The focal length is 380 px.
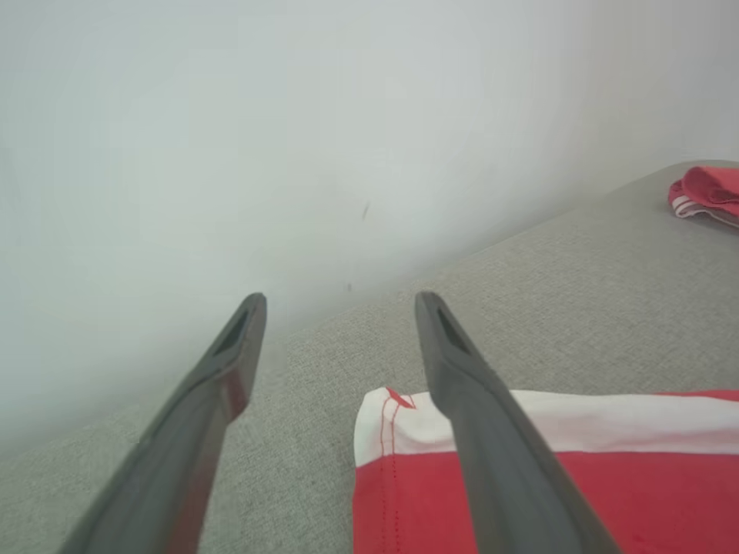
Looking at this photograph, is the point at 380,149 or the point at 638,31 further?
the point at 638,31

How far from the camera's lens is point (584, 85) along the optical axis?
513mm

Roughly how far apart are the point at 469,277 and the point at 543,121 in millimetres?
321

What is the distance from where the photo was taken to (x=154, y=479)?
5.7 centimetres

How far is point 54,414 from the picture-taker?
1.091 feet

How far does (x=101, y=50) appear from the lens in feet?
0.804

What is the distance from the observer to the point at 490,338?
0.239 metres

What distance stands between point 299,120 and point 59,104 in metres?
0.184

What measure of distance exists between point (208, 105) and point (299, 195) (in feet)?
0.377

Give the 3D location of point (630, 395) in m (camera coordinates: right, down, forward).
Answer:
(0.134, 0.061, 0.196)

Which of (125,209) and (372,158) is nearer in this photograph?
(125,209)

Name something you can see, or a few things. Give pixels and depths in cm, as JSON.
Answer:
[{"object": "pale wall", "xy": [152, 153], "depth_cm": 28.9}]

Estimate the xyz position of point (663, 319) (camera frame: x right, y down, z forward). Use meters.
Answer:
(0.187, 0.027, 0.247)

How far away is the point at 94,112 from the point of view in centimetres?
25.8

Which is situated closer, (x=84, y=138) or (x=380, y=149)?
(x=84, y=138)

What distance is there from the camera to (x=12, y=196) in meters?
0.251

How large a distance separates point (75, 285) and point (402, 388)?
293mm

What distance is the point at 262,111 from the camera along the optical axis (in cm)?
32.0
